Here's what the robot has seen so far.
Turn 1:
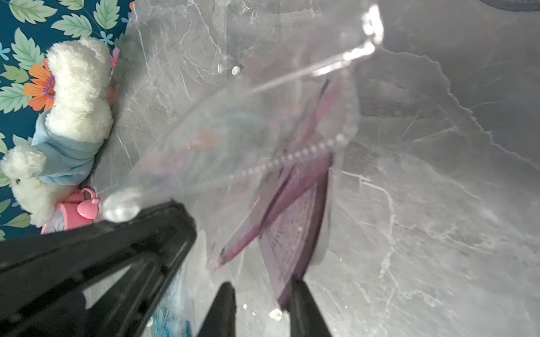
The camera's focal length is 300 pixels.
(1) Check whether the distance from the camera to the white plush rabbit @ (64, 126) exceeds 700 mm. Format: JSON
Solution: {"result": false}
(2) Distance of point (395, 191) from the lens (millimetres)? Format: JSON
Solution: {"result_mm": 243}
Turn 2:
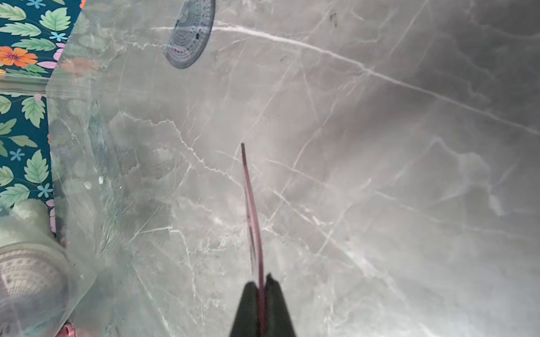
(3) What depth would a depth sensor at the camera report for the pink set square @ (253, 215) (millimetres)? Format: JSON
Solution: {"result_mm": 232}
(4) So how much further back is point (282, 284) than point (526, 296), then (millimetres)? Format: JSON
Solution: {"result_mm": 88}
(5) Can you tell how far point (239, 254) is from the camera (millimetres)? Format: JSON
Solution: {"result_mm": 245}
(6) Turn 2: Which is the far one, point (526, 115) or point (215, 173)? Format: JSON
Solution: {"result": "point (215, 173)"}
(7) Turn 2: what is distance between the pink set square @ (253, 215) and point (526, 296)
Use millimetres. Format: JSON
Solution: {"result_mm": 153}
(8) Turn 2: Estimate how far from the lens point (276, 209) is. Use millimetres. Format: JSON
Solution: {"result_mm": 215}
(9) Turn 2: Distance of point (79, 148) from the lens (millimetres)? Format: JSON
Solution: {"result_mm": 532}
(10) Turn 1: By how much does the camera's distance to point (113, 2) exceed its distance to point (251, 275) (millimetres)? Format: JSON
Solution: {"result_mm": 291}
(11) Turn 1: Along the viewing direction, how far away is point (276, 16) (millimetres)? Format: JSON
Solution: {"result_mm": 339}
